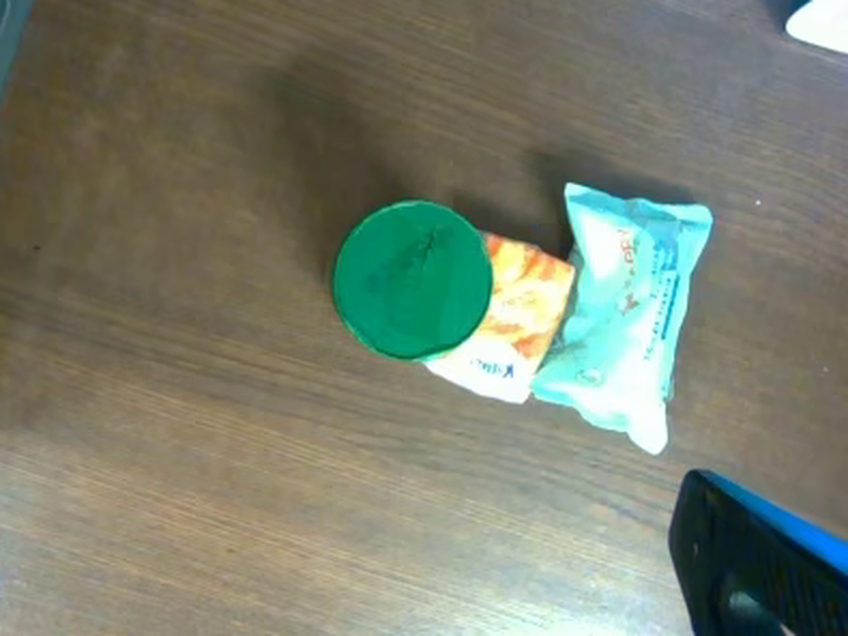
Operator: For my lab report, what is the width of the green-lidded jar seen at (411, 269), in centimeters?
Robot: Around 6.4 cm.
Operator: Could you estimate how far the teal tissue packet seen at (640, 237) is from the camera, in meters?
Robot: Around 0.341 m.
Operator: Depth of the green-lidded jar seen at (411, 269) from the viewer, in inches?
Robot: Around 11.3 in.
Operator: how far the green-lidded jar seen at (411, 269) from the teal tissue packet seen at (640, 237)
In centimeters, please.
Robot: Around 13.2 cm.
